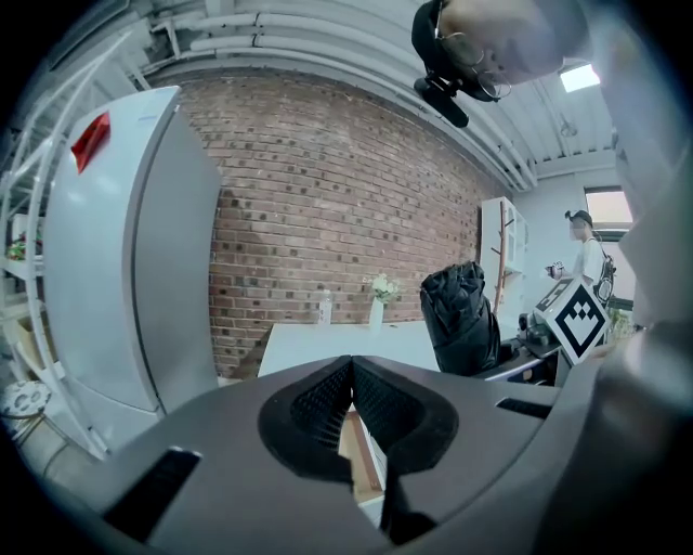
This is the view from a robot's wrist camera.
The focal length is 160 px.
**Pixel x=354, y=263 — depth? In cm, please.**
98.8 cm.

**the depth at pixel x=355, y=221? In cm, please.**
About 96.5 cm.

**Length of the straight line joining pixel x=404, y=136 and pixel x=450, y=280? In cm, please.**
Looks like 146.4 cm.

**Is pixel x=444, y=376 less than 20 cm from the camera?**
Yes

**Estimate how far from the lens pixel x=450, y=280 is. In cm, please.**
16.3 cm from the camera.

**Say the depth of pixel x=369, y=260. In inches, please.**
Maybe 40.2 in.

